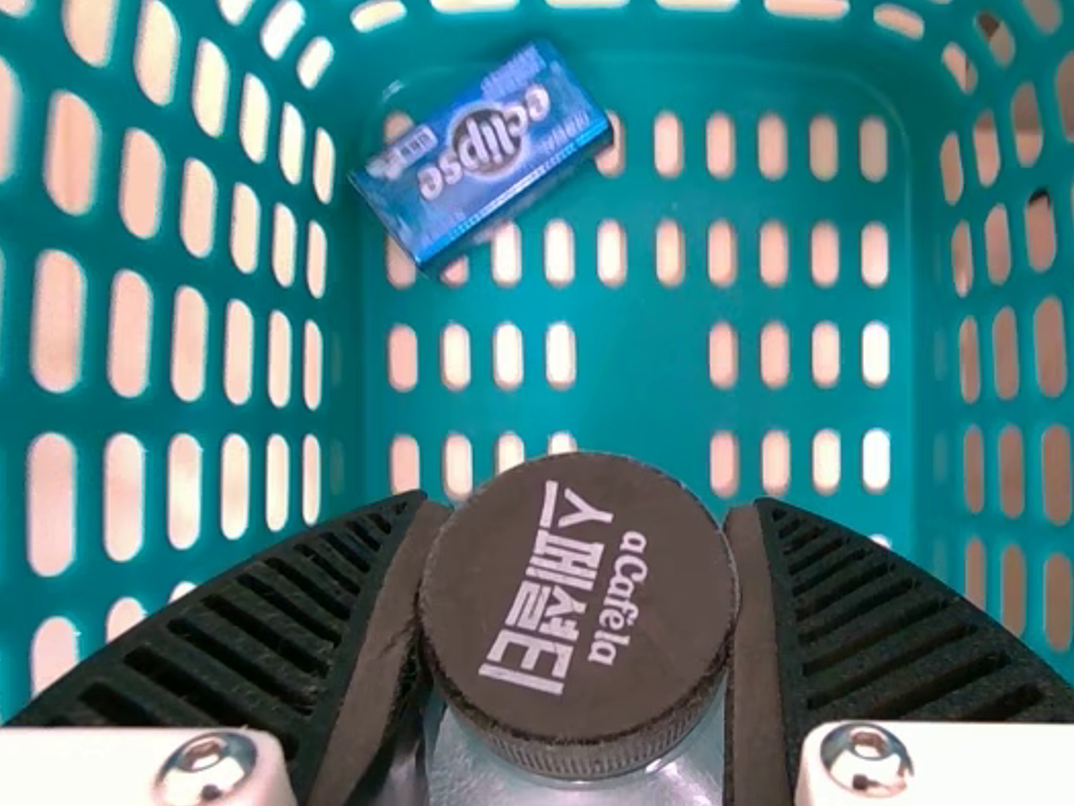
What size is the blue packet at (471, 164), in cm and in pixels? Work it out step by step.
Actual size ≈ 7.5 cm
Opposite edges: (387, 226), (580, 85)
Size in pixels = √((580 - 387)² + (226 - 85)²) = 239 px
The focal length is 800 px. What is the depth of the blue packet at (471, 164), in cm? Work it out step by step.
Depth = focal length · actual size / size in pixels = 800 · 7.5 / 239 = 25.1 cm
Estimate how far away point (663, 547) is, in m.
0.101
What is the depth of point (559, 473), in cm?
10.8
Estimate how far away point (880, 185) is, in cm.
27.7
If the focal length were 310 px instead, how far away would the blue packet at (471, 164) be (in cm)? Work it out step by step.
Depth = focal length · actual size / size in pixels = 310 · 7.5 / 239 = 9.7 cm
